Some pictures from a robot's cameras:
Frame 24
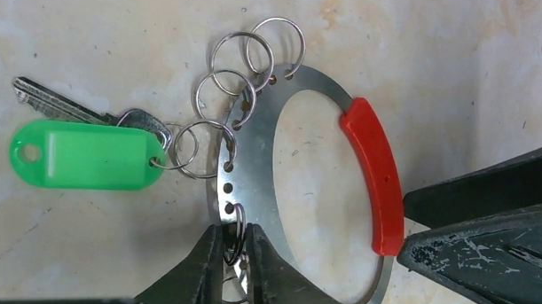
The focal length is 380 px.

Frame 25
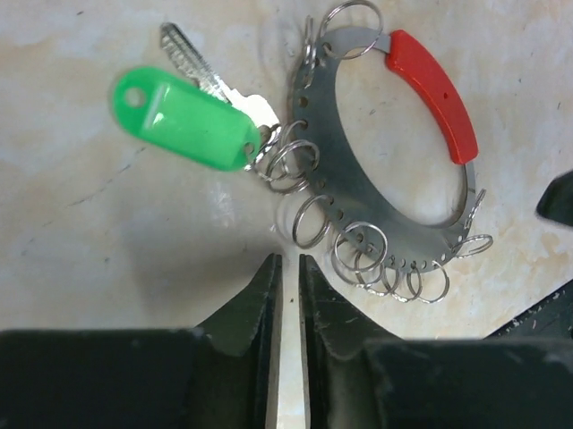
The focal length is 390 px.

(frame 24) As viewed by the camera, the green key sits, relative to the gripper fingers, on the left.
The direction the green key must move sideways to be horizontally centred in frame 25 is right.
